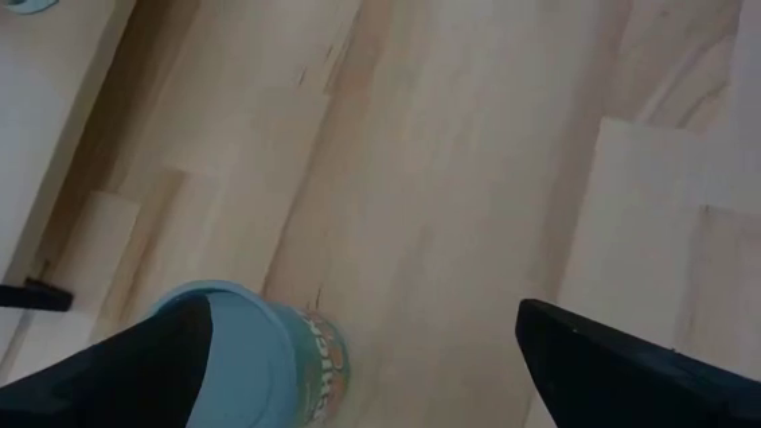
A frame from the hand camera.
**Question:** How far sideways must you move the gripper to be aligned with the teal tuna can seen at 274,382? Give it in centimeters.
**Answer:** 2.8cm to the left

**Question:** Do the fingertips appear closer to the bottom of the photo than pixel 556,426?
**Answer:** no

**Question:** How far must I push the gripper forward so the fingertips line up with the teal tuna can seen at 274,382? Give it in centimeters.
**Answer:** 1.5cm

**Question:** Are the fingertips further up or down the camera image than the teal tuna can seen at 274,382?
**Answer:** up

